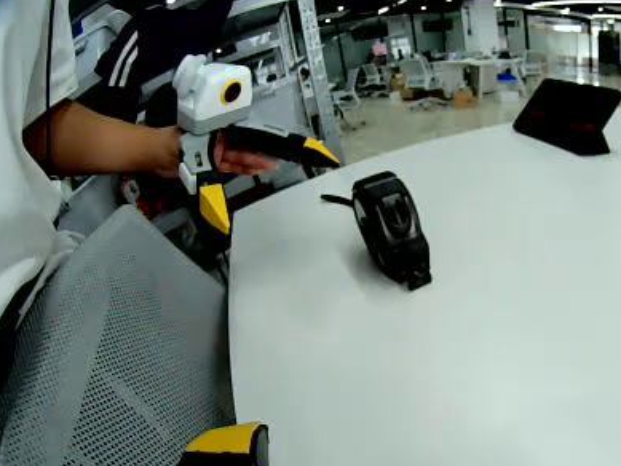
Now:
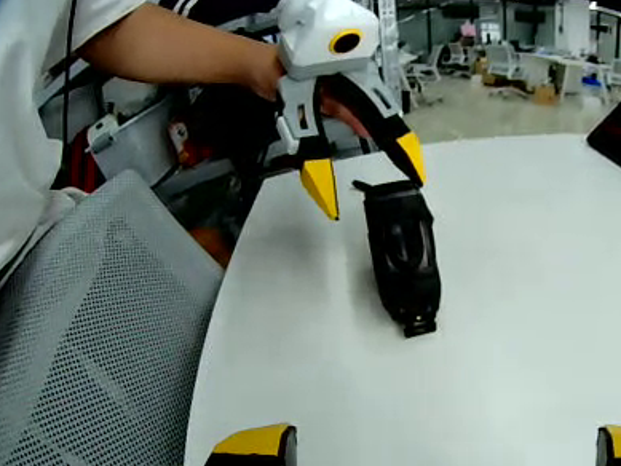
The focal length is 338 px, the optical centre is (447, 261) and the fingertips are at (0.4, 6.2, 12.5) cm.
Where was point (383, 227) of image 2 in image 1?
[376, 205]
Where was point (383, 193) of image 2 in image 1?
[369, 182]
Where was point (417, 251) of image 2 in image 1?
[406, 218]
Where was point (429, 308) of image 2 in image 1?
[423, 264]
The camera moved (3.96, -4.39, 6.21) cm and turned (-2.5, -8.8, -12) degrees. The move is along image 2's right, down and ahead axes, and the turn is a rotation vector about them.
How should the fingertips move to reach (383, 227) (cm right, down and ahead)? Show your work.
Match in image 1: (376, 205)
Lens distortion: small
Corrected for the turn = (376, 205) rotated by (2.5, 8.8, 12) degrees = (443, 183)
Shift in x = 443 − 383 = 60 px
Pixels from centre = 443 − 447 = -4 px
Depth = (focal length × move right − pixels from centre × move ahead) / shift = (338 × 3.96 − (-4) × 6.21) / 60 = (1338.48 − (-24.84)) / 60 = 1363.32 / 60 = 22.7 cm
Right of the camera = (x − centre x) × depth / focal length = (383 − 447) × 22.7 / 338 = -4.3 cm
Down from the camera = (y − centre y) × depth / focal length = (227 − 261) × 22.7 / 338 = -2.3 cm
From the fingertips = (right, down, depth) − fingertips = (-4.3, -2.3, 22.7) − (0.4, 6.2, 12.5) = (-4.7, -8.5, 10.2) cm
Between the fingers? no
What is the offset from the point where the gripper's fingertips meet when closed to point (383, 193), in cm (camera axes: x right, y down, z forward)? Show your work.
Match in image 1: (369, 182)
Lens distortion: small
Corrected for the turn = (369, 182) rotated by (2.5, 8.8, 12) degrees = (441, 159)
Shift in x = 441 − 383 = 58 px
Pixels from centre = 441 − 447 = -6 px
Depth = (focal length × move right − pixels from centre × move ahead) / shift = (338 × 3.96 − (-6) × 6.21) / 58 = (1338.48 − (-37.26)) / 58 = 1375.74 / 58 = 23.7 cm
Right of the camera = (x − centre x) × depth / focal length = (383 − 447) × 23.7 / 338 = -4.5 cm
Down from the camera = (y − centre y) × depth / focal length = (193 − 261) × 23.7 / 338 = -4.8 cm
From the fingertips = (right, down, depth) − fingertips = (-4.5, -4.8, 23.7) − (0.4, 6.2, 12.5) = (-4.9, -11.0, 11.2) cm
Between the fingers? no
